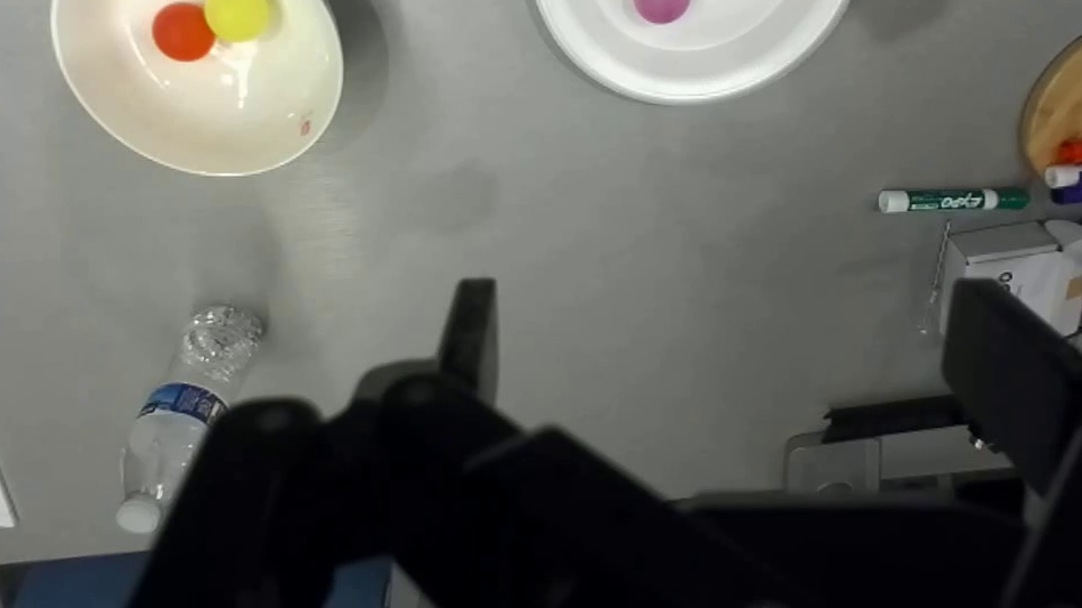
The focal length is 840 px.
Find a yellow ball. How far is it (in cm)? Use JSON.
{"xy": [236, 7], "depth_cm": 53.4}
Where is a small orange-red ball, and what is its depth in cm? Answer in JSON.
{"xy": [180, 24], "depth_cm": 54.8}
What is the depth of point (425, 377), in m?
0.118
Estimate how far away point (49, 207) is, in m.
0.669
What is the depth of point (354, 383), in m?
0.788
